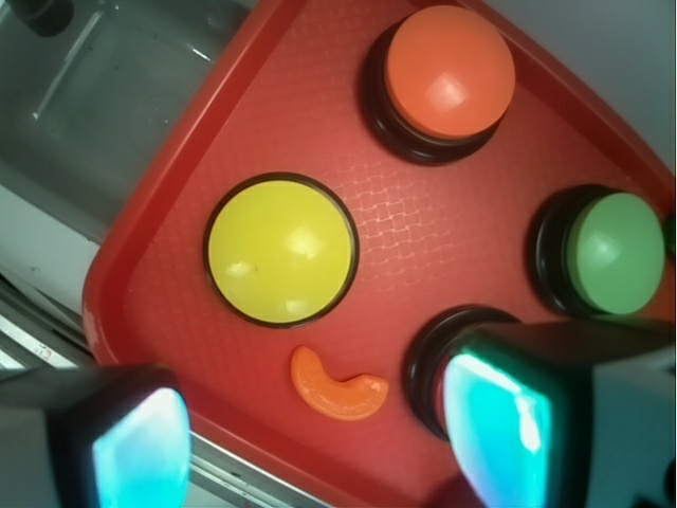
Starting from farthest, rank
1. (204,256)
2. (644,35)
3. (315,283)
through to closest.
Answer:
(644,35)
(204,256)
(315,283)

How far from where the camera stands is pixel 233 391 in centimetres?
20.4

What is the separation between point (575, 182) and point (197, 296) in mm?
245

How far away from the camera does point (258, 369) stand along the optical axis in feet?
0.67

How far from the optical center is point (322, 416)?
209 millimetres

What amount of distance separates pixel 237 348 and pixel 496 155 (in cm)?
19.4

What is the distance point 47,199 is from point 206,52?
0.15 meters

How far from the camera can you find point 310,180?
18.6 centimetres

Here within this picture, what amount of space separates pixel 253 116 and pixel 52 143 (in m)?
0.17

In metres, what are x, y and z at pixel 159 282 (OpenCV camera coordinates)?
(-0.093, 0.013, 0.197)

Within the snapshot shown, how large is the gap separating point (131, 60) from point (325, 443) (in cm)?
30.4

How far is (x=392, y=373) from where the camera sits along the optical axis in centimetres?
21.0

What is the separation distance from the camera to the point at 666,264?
22.2 centimetres

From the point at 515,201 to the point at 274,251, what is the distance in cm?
15.2

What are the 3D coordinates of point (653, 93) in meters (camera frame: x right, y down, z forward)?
(0.239, -0.119, 0.219)

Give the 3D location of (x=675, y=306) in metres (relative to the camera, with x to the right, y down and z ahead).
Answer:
(0.257, 0.034, 0.225)

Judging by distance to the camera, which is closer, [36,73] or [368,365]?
[368,365]

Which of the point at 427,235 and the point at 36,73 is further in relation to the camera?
the point at 36,73

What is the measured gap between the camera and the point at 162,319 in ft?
0.65

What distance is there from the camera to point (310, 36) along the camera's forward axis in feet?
0.65

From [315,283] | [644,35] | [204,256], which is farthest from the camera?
[644,35]

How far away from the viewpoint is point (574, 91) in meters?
0.20

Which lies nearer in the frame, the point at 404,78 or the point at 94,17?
the point at 404,78
